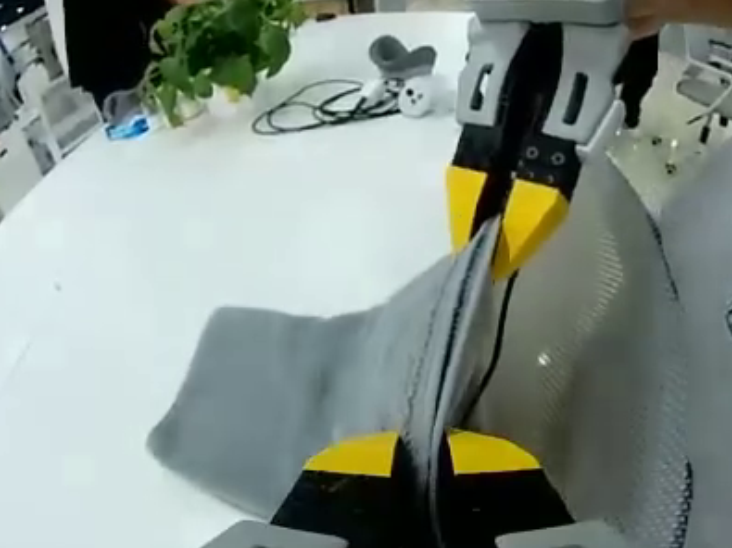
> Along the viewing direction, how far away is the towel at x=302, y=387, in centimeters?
33.8 cm
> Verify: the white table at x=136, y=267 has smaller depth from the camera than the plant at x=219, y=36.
yep
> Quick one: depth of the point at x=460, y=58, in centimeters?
92.4 cm
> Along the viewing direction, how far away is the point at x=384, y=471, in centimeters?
8.9 cm
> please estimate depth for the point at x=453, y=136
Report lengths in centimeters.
61.2 cm
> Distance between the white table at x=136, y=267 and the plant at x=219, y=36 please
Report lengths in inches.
18.1 in
